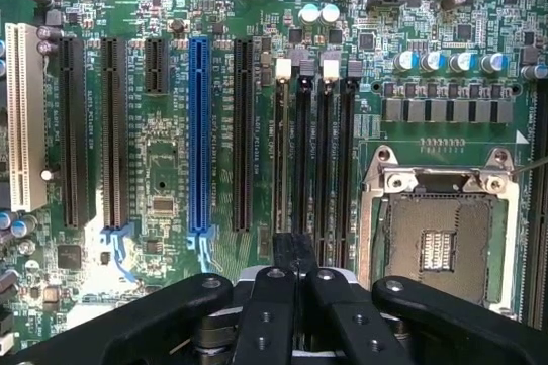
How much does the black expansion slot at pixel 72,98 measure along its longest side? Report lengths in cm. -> 8.8 cm.
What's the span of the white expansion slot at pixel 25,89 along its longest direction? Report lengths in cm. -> 8.4 cm.
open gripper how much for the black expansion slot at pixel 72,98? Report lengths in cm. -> 1.1 cm.
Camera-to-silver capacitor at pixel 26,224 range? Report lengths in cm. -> 18.8 cm.
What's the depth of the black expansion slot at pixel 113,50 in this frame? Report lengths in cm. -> 18.0 cm.
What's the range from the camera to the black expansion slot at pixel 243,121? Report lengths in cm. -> 18.7 cm.
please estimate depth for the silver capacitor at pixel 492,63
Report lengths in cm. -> 17.8 cm.
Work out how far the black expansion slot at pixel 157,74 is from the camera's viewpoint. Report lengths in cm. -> 18.2 cm.
